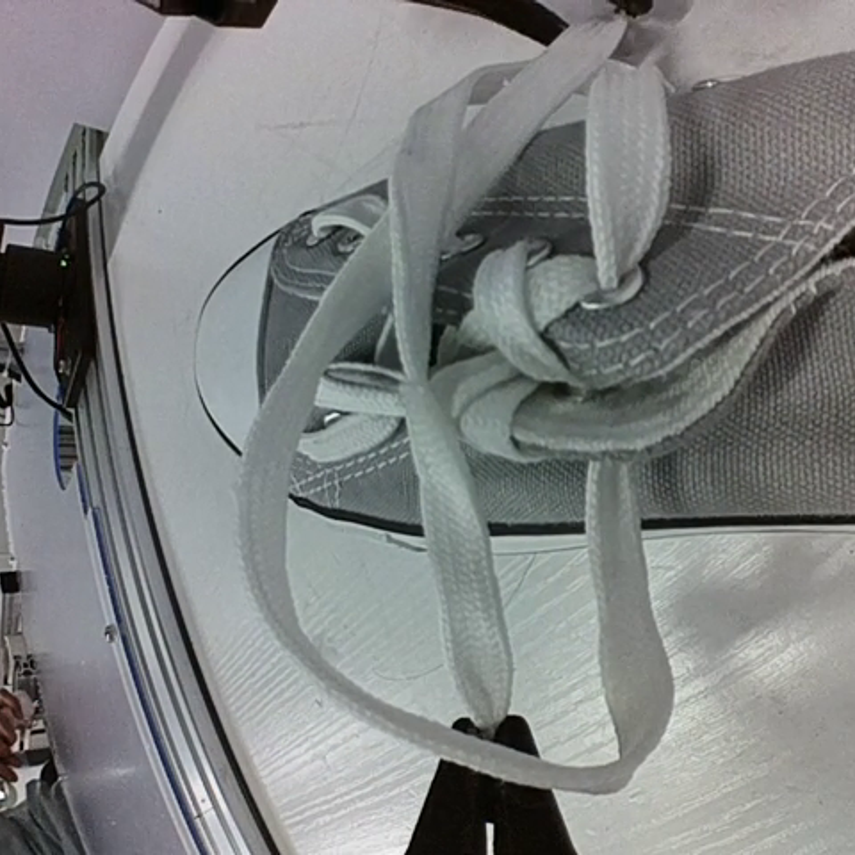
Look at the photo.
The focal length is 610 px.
the shoe at x=827, y=303 vertical misalignment, end effector frame: up by 7.1 cm
lateral correction for the shoe at x=827, y=303: right by 3.9 cm
up/down move to align with the loose knot at x=524, y=348 (tool frame): up by 6.3 cm
camera range to the shoe at x=827, y=303: 6.8 cm
tool tip to the loose knot at x=524, y=348 along axis: 1.2 cm
